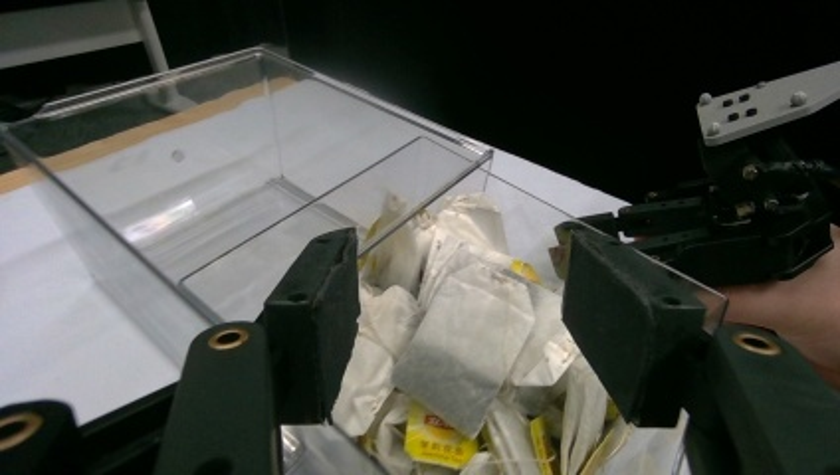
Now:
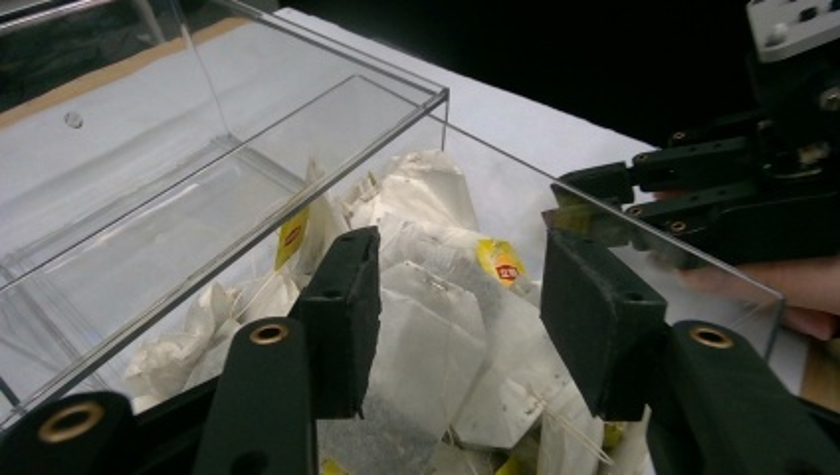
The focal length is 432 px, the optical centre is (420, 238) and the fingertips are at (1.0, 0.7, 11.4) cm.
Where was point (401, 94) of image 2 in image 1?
[458, 152]
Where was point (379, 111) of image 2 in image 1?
[442, 164]
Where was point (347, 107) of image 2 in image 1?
[416, 160]
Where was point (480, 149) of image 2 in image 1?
[512, 196]
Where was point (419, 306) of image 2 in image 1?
[485, 293]
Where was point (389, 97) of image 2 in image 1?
[449, 154]
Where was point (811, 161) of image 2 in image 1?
[744, 214]
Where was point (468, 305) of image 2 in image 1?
[521, 292]
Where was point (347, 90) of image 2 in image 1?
[416, 147]
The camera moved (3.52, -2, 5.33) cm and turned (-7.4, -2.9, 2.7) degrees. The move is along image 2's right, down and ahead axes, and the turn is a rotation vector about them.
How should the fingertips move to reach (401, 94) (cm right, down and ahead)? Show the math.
In image 1: (458, 152)
Lens distortion: small
With the camera's turn undone = (458, 152) rotated by (7.4, 2.9, -2.7) degrees = (476, 89)
Parallax in x = 476 - 401 = 75 px
Pixels from centre = 476 - 420 = 56 px
Depth = (focal length × move right - pixels from centre × move ahead) / parallax = (432 × 3.52 - 56 × 5.33) / 75 = (1520.64 - 298.48) / 75 = 1222.16 / 75 = 16.3 cm
Right of the camera = (x - centre x) × depth / focal length = (401 - 420) × 16.3 / 432 = -0.7 cm
Down from the camera = (y - centre y) × depth / focal length = (94 - 238) × 16.3 / 432 = -5.4 cm
Offset = (right, down, depth) - fingertips = (-0.7, -5.4, 16.3) - (1.0, 0.7, 11.4) = (-1.7, -6.1, 4.9) cm
Between the fingers? no
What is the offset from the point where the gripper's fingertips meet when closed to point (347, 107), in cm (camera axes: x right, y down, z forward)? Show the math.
In image 1: (416, 160)
Lens distortion: small
With the camera's turn undone = (416, 160) rotated by (7.4, 2.9, -2.7) degrees = (433, 100)
Parallax in x = 433 - 347 = 86 px
Pixels from centre = 433 - 420 = 13 px
Depth = (focal length × move right - pixels from centre × move ahead) / parallax = (432 × 3.52 - 13 × 5.33) / 86 = (1520.64 - 69.29) / 86 = 1451.35 / 86 = 16.9 cm
Right of the camera = (x - centre x) × depth / focal length = (347 - 420) × 16.9 / 432 = -2.9 cm
Down from the camera = (y - centre y) × depth / focal length = (107 - 238) × 16.9 / 432 = -5.1 cm
Offset = (right, down, depth) - fingertips = (-2.9, -5.1, 16.9) - (1.0, 0.7, 11.4) = (-3.9, -5.8, 5.5) cm
Between the fingers? no
